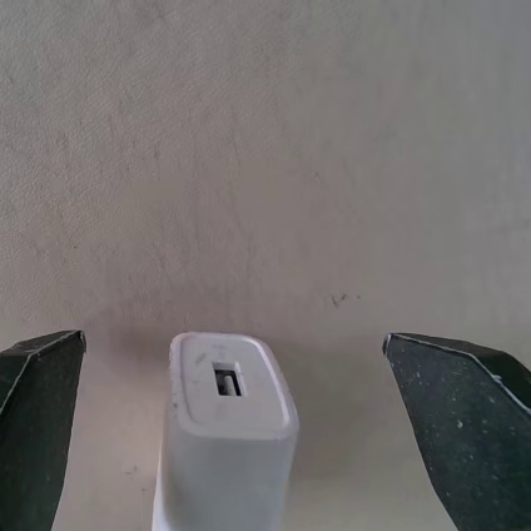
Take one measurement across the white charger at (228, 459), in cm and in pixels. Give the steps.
Actual size: about 2.2 cm
Endpoints: (162, 453), (290, 466)
Size in pixels = sqrt((290 - 162)^2 + (466 - 453)^2) = 129 px
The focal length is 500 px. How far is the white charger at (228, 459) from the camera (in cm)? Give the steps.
Depth = focal length * actual size / size in pixels = 500 * 2.2 / 129 = 8.5 cm
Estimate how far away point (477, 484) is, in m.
0.07
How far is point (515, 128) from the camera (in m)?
0.10
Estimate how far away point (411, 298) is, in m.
0.12
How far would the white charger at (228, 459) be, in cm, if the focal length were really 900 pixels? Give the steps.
Depth = focal length * actual size / size in pixels = 900 * 2.2 / 129 = 15.3 cm
